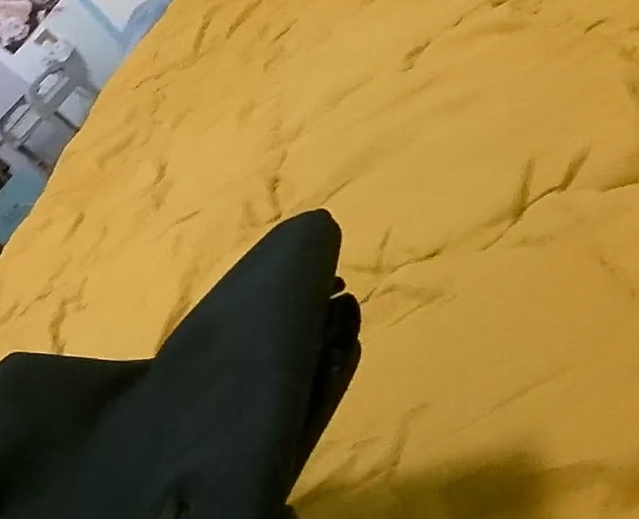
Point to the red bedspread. I can't find the red bedspread in this picture.
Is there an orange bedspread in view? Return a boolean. true
